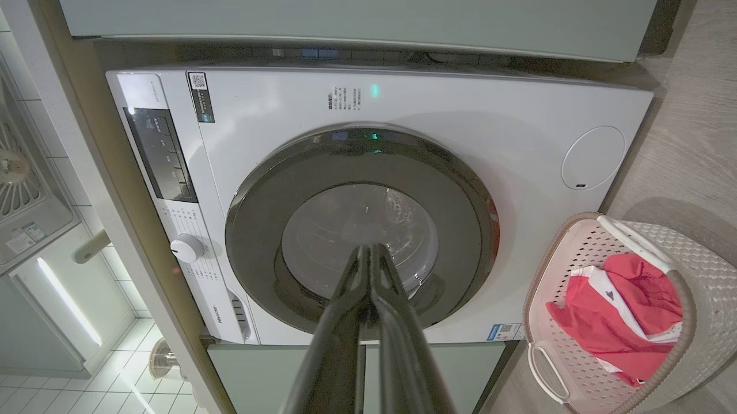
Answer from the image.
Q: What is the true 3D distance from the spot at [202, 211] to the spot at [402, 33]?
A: around 43.9 centimetres
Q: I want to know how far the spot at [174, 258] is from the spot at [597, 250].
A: around 80.9 centimetres
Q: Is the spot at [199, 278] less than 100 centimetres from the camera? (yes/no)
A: yes
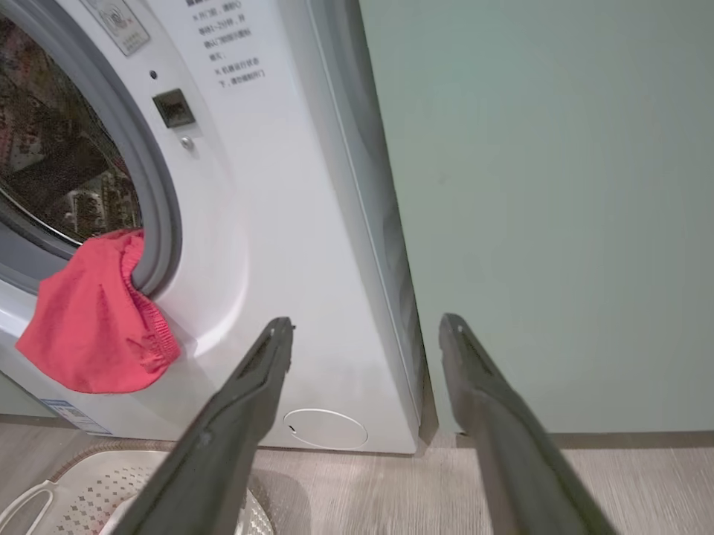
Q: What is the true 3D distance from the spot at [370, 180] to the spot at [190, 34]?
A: around 14.0 centimetres
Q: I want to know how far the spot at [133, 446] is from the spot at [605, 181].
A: around 57.4 centimetres
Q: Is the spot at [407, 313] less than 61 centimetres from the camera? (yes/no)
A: yes
